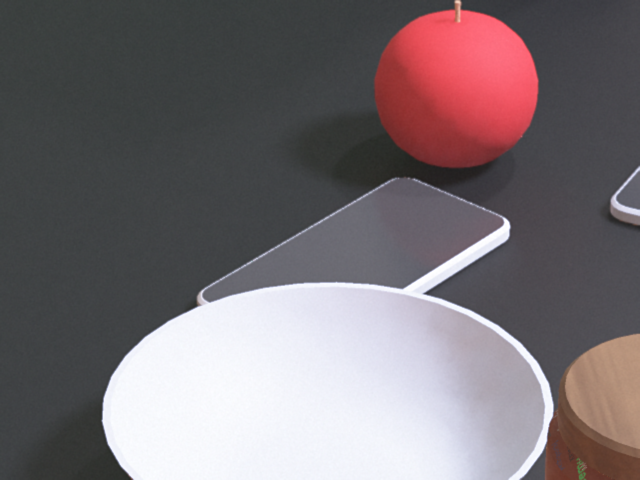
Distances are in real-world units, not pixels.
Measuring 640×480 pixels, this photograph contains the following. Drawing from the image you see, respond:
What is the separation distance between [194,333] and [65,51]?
34.2 centimetres

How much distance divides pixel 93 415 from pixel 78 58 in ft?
1.080

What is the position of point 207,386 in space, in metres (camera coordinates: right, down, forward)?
(-0.046, 0.060, 1.014)

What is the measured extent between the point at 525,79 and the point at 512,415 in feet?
0.799

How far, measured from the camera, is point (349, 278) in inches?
43.49

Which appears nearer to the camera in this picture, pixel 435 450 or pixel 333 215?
pixel 435 450

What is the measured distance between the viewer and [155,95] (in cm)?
127.4

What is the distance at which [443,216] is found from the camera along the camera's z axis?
1.150 m

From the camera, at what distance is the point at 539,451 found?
0.933m

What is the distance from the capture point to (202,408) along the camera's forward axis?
100.8cm

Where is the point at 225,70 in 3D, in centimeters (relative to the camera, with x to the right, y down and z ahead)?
(-5.0, -8.9, 129.7)

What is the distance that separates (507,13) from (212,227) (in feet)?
0.892

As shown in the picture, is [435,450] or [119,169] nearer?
[435,450]

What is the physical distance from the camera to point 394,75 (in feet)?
3.853

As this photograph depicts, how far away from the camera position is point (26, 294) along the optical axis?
3.646 ft

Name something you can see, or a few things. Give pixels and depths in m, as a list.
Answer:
- phone (377, 244): 1.129 m

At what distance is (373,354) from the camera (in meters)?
1.030

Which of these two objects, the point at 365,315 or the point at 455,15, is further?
the point at 455,15
